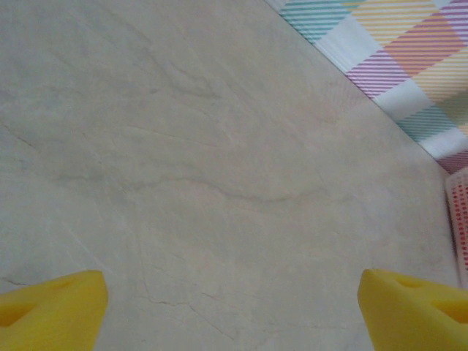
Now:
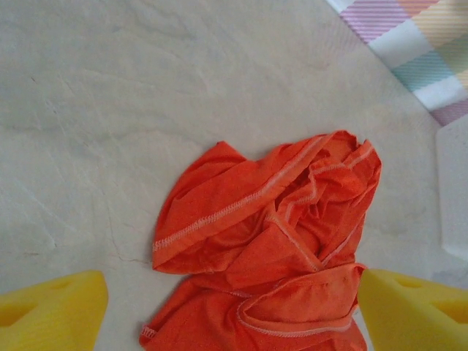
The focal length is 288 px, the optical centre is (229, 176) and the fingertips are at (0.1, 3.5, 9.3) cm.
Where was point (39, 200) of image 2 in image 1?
[82, 243]
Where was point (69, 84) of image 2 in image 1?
[112, 138]
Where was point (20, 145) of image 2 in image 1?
[69, 192]
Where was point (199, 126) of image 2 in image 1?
[223, 175]
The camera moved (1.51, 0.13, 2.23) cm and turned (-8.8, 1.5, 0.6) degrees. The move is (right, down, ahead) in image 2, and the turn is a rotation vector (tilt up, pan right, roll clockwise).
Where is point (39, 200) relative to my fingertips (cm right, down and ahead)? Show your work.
Match in image 1: (82, 243)
Lens distortion: small
With the camera's turn undone = (82, 243) rotated by (8.8, -1.5, -0.6) degrees = (76, 200)
Shift in x = 76 - 39 = 37 px
Pixels from centre = 76 - 229 = -153 px
Depth = (focal length * move right - pixels from centre * move ahead) / shift = (288 * 1.51 - (-153) * 2.23) / 37 = (434.88 - (-341.19)) / 37 = 776.07 / 37 = 21.0 cm
Right of the camera: about -14.0 cm
Down from the camera: about 1.8 cm
Offset = (right, down, depth) - fingertips = (-14.0, 1.8, 21.0) - (0.1, 3.5, 9.3) = (-14.1, -1.7, 11.7) cm
Between the fingers? no
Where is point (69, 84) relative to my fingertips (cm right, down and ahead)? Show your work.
Match in image 1: (112, 138)
Lens distortion: small, but the parallax is too slight for a reliable depth
Estimated depth: about 22.8 cm
Right of the camera: about -12.9 cm
Down from the camera: about -7.4 cm
Offset = (right, down, depth) - fingertips = (-12.9, -7.4, 22.8) - (0.1, 3.5, 9.3) = (-13.0, -10.9, 13.5) cm
Between the fingers? no
